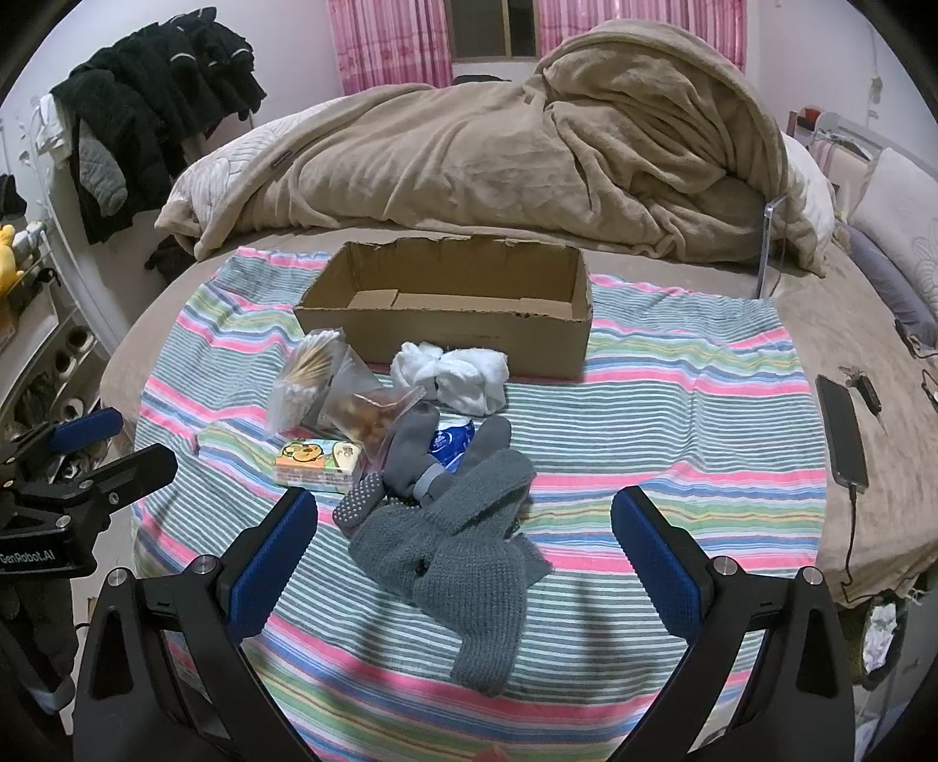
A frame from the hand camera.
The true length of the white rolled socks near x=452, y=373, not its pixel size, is 9.1 cm.
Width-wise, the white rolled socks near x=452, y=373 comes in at 4.3 cm.
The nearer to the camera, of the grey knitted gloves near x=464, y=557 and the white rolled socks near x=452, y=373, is the grey knitted gloves.
